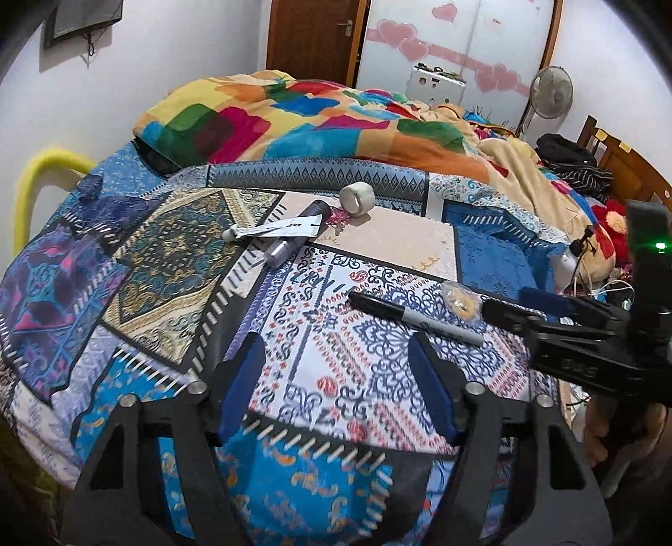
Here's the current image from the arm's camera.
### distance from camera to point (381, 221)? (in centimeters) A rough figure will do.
about 29 cm

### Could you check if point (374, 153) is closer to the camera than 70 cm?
yes

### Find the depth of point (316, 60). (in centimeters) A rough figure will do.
about 186 cm

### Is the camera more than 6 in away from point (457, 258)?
yes

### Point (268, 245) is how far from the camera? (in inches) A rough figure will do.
about 10 in

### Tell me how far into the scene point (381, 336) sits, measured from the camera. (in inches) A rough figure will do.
about 8 in

